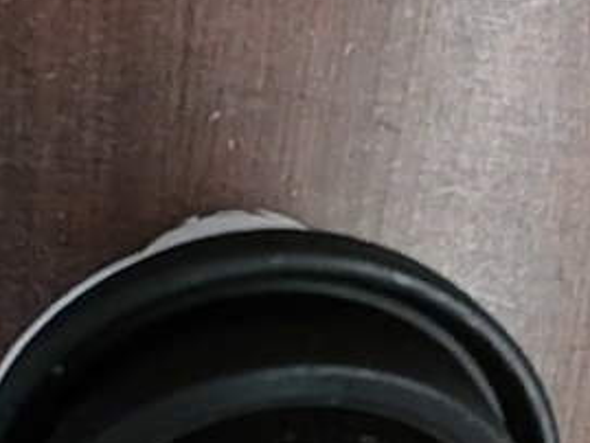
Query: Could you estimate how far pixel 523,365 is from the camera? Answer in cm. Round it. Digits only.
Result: 10
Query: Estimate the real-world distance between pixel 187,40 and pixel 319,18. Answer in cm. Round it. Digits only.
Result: 4
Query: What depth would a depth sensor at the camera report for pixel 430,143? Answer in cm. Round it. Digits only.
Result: 21
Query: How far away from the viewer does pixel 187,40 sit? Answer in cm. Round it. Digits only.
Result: 19
